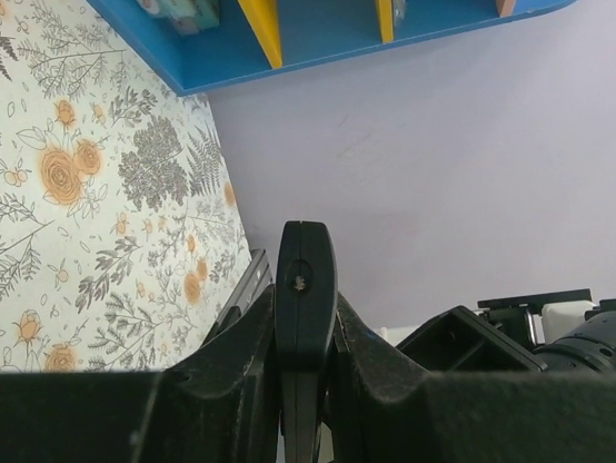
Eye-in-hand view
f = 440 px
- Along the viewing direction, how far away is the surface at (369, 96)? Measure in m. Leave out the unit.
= 0.687
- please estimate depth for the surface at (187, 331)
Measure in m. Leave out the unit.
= 0.491
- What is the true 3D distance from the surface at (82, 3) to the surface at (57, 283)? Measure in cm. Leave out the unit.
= 25.8
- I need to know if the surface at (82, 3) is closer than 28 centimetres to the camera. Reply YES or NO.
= NO
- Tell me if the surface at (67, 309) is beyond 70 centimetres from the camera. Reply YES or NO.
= NO
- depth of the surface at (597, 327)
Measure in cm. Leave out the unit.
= 25.5
